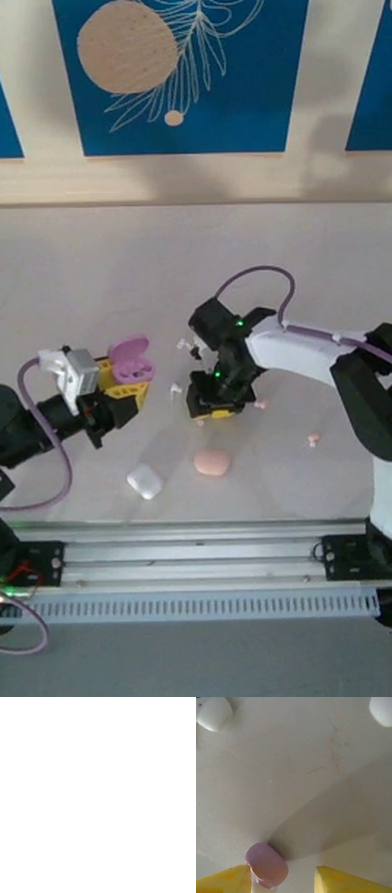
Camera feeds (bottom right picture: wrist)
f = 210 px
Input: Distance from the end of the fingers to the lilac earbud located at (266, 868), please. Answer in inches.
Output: 0.3 in
